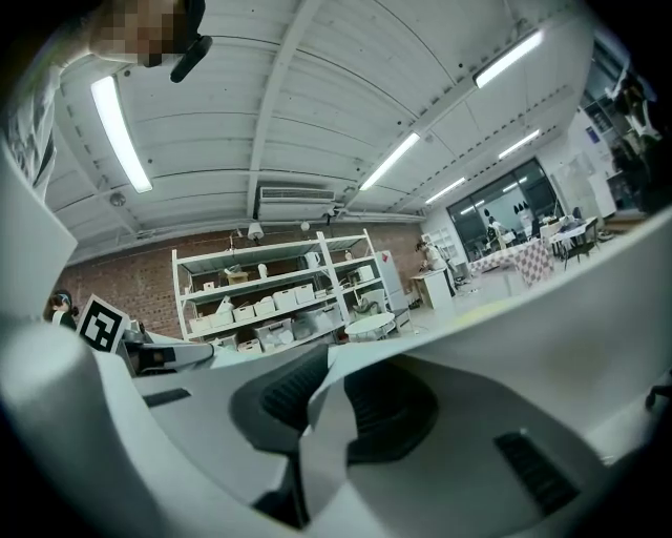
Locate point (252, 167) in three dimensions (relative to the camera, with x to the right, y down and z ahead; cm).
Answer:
(-99.0, -114.8, 154.9)

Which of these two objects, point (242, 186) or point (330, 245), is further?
point (330, 245)

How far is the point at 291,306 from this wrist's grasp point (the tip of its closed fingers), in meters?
1.911

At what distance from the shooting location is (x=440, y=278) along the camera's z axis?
300.0cm

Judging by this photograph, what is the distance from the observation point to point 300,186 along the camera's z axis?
248.1cm

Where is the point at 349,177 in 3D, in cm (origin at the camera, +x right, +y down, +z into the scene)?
(22.1, -160.0, 263.5)

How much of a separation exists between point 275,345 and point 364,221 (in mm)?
3252

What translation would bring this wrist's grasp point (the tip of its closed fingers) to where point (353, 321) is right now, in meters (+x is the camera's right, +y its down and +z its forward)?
(0.236, 0.725, 2.019)

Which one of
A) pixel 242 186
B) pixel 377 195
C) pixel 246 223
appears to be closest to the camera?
pixel 242 186

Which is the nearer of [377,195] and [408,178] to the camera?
[408,178]

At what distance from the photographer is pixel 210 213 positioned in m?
2.217

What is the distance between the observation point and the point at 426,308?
10.577 ft

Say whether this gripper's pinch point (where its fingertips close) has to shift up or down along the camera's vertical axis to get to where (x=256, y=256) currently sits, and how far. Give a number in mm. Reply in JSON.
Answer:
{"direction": "up", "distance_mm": 172}

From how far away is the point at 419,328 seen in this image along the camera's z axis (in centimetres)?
235.2

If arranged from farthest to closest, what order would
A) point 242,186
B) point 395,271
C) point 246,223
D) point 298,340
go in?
point 395,271 > point 246,223 > point 242,186 > point 298,340

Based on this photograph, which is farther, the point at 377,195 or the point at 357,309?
the point at 377,195

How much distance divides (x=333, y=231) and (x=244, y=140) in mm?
2359

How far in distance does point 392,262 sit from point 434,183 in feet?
7.666

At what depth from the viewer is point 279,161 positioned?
184.4 centimetres

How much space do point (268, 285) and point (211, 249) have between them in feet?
3.690

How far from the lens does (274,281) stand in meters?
1.936

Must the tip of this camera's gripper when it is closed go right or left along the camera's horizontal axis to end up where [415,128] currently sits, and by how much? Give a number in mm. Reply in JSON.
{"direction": "right", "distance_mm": 1101}

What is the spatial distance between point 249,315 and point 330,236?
2201 millimetres

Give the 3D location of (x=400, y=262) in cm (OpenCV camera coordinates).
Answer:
(177.7, -9.0, 422.2)

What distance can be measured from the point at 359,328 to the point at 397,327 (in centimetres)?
145.6

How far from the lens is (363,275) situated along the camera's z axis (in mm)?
2611

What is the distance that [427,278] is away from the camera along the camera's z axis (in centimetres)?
304.5
